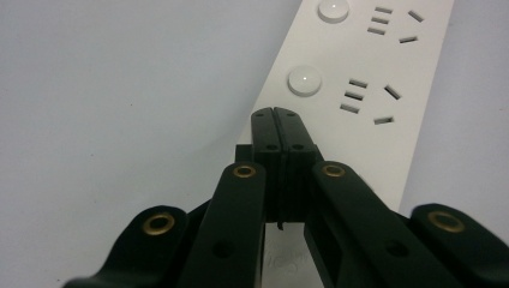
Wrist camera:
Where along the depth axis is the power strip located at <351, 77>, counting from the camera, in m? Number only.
0.120
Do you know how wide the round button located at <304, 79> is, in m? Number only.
0.015
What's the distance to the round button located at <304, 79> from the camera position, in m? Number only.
0.121
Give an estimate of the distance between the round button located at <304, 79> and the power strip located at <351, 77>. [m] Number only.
0.022
